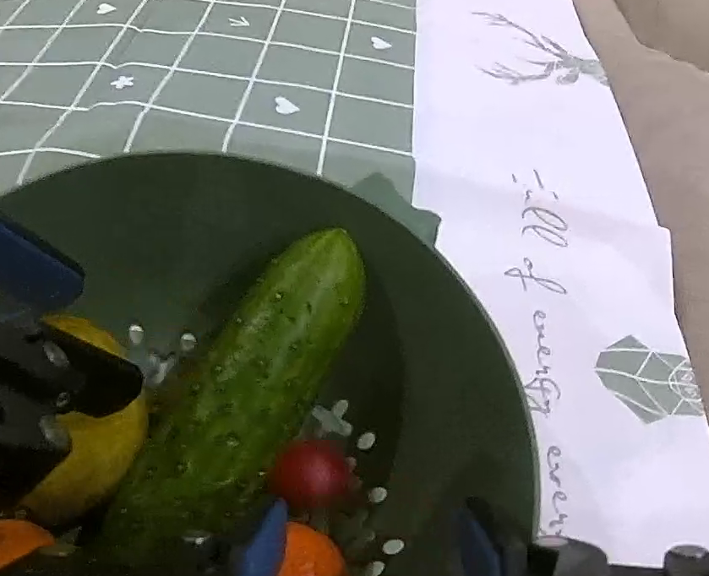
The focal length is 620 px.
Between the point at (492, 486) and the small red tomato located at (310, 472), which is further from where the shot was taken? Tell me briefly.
It would be the small red tomato located at (310, 472).

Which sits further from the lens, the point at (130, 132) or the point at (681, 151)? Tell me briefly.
Probably the point at (681, 151).

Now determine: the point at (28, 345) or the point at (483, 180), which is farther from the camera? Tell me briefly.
It's the point at (483, 180).

